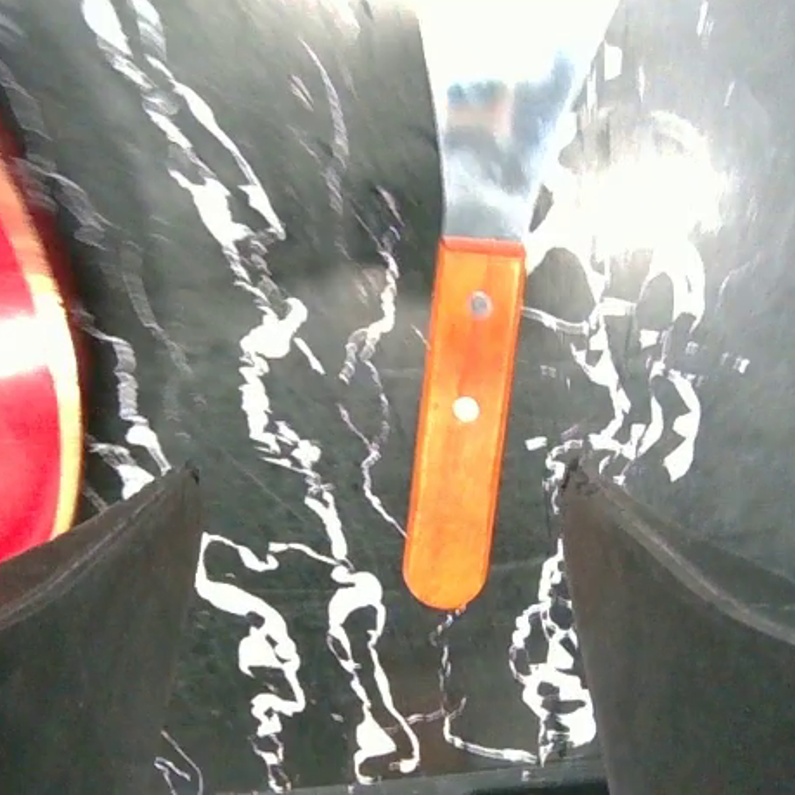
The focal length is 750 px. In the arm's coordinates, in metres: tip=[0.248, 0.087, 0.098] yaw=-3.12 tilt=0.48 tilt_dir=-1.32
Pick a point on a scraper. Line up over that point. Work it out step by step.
Scraper: at (515, 25)
Where the gripper would land: (390, 343)
Offset right in the image ~ 0.030 m
Offset up in the image ~ 0.083 m
Image right, in the arm's axes = (cos(yaw), sin(yaw)) = (cos(-3.12), sin(-3.12)) = (-1.000, -0.022)
Image up, in the arm's axes = (-sin(yaw), cos(yaw)) = (0.022, -1.000)
Move = offset right * image right + offset up * image up = 0.030 * (-1.000, -0.022) + 0.083 * (0.022, -1.000) = (-0.028, -0.084) m
Target = tip + move = (0.248, 0.087) + (-0.028, -0.084) = (0.220, 0.003) m
Length of the move = sqrt((-0.028)**2 + (-0.084)**2) = 0.089 m
Lined up to begin with (within 0.02 m)? 0.089 >= 0.02, so no
